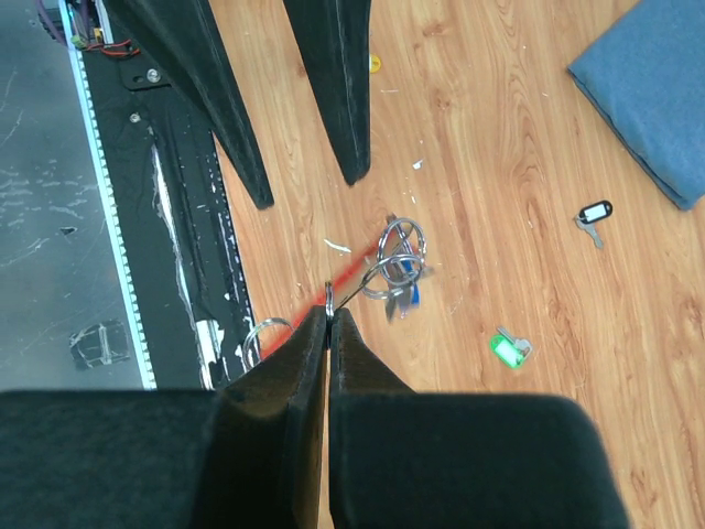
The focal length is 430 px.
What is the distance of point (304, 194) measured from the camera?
0.50 meters

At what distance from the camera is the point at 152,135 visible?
473 mm

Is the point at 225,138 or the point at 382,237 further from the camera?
the point at 382,237

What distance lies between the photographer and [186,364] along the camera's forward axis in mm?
475

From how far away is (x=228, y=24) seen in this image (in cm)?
48.8

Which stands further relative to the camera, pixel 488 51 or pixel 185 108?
pixel 488 51

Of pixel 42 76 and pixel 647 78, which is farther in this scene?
pixel 647 78

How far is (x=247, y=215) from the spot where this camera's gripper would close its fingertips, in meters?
0.36

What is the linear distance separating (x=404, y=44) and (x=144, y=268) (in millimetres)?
400

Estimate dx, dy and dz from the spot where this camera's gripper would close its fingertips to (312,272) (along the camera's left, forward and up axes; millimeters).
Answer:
(36, 347, 7)

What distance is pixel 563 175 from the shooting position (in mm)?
539

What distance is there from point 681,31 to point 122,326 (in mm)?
769

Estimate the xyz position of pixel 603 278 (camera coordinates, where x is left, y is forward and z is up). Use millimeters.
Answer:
(-325, 544, -21)

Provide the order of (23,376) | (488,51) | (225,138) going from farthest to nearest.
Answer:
(488,51)
(23,376)
(225,138)

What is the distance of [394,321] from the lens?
0.51 meters

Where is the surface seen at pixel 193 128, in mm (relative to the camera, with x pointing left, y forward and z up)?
(175, 481, 150)

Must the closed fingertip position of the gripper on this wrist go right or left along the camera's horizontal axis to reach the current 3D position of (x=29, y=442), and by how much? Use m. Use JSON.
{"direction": "left", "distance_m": 0.017}

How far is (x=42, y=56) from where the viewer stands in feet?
1.51

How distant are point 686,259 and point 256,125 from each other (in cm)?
57.8

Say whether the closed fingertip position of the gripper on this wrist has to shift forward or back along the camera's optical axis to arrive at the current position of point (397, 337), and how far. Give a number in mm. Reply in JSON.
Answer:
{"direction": "forward", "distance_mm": 359}

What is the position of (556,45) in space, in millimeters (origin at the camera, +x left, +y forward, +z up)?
(-265, 541, 275)

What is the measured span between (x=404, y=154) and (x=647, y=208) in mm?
330

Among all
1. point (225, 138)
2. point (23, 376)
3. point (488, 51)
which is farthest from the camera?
point (488, 51)

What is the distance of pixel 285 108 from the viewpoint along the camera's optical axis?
1.623 feet

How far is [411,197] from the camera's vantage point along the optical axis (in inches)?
20.19

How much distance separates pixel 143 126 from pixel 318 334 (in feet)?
1.48

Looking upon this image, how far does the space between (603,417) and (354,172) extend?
1.881 feet
